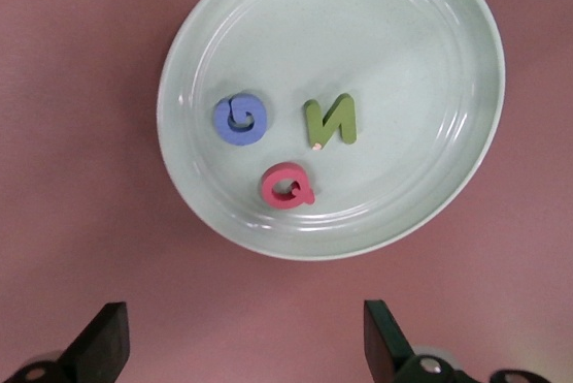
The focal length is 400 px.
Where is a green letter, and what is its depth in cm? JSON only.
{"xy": [339, 116], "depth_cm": 24.0}
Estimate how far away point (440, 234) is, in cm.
30.5
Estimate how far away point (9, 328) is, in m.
0.313
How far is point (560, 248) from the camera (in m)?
0.325
